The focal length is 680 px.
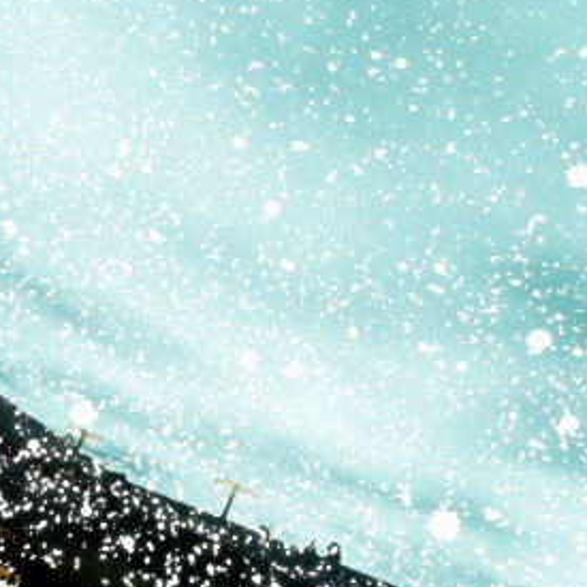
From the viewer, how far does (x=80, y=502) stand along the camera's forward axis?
5862 centimetres

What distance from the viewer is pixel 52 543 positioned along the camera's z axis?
45.5 metres

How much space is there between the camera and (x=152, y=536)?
160 ft

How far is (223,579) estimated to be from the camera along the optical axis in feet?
159

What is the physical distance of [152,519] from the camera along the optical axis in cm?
4952

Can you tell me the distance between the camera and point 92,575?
4355 centimetres

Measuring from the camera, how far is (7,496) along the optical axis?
49934 mm
